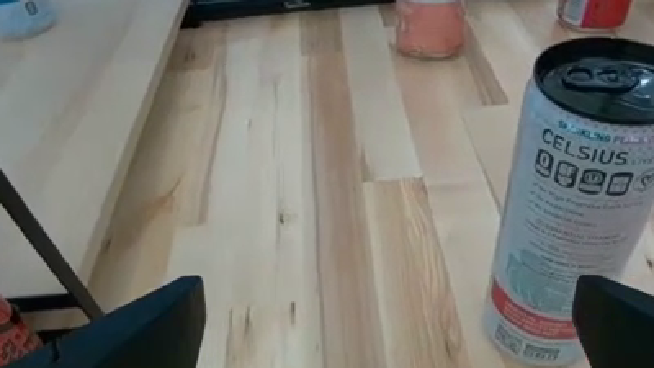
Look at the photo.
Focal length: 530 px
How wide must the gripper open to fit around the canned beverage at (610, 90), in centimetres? roughly 5.5 cm
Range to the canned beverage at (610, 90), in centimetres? roughly 18.8 cm
